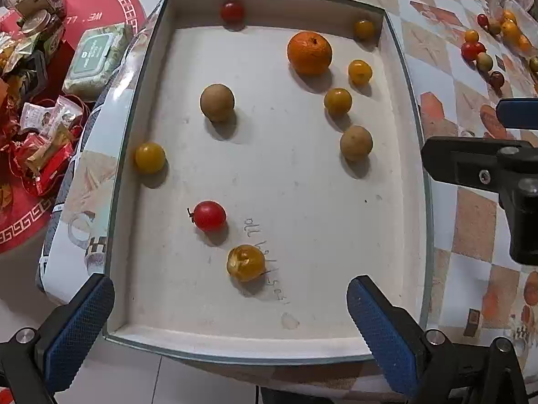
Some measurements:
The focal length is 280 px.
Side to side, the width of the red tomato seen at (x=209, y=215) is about 2 cm.
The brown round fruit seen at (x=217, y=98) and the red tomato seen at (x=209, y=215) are 8 cm apart.
